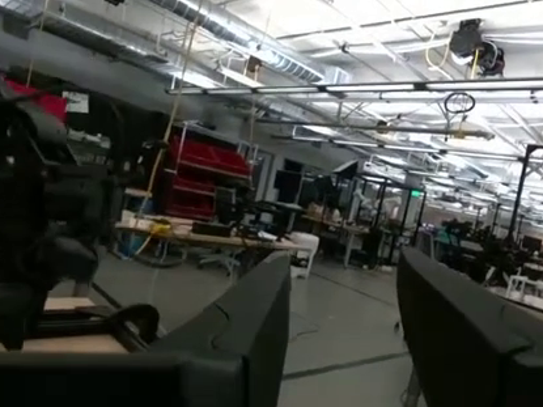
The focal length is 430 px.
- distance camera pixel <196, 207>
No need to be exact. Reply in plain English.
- From the lens, pixel <196, 207> is about 505 cm away.
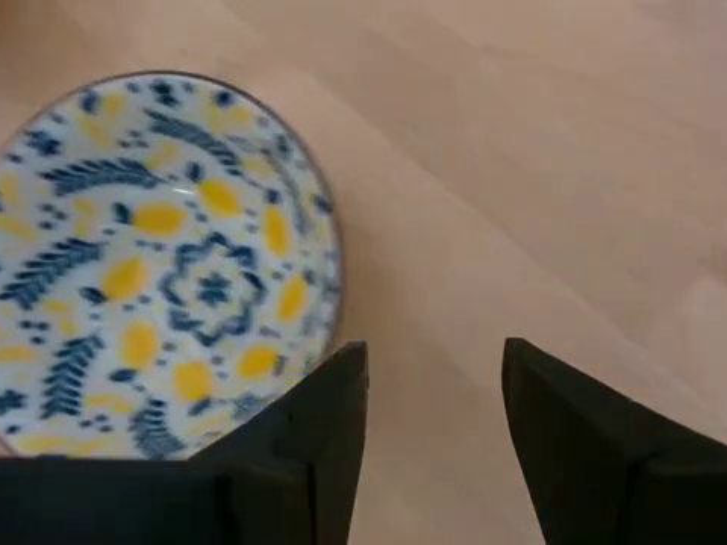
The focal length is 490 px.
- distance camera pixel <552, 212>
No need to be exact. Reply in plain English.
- From the lens, pixel <552, 212> is about 19 cm away.
